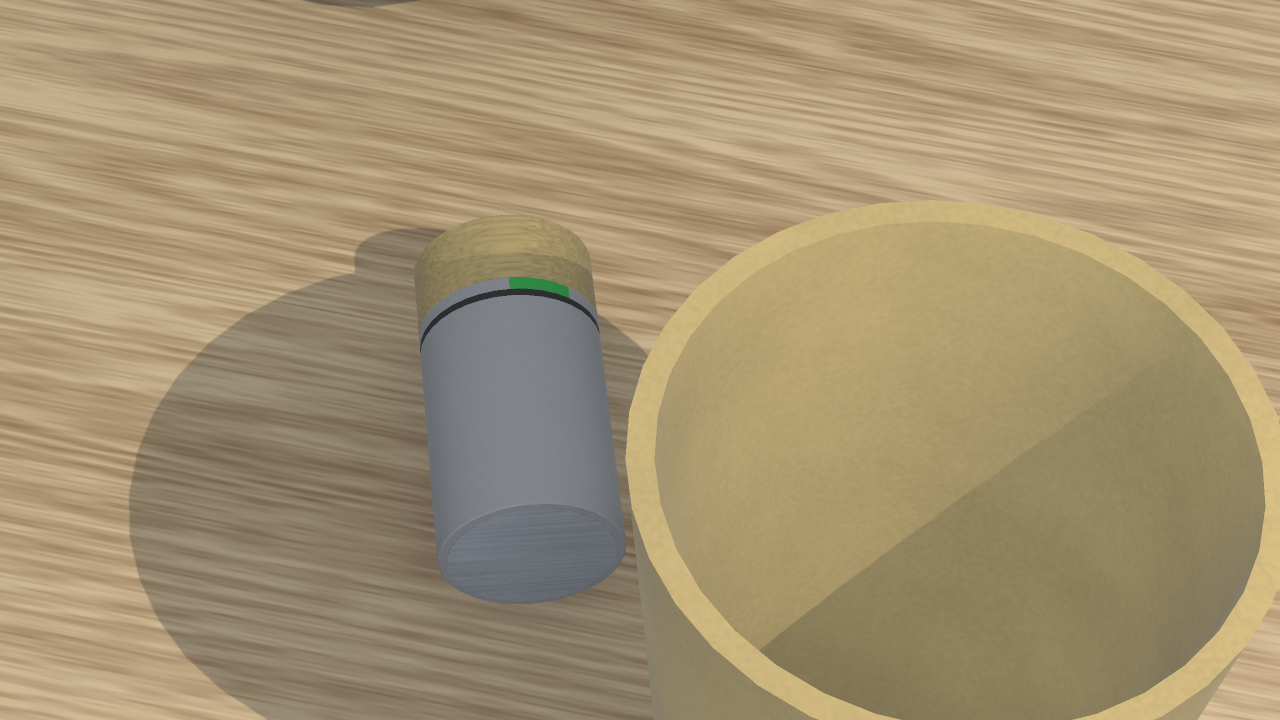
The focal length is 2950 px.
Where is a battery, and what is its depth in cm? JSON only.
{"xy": [517, 412], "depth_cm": 40.3}
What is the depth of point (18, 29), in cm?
47.4
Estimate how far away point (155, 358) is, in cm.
43.7
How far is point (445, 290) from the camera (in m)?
0.419
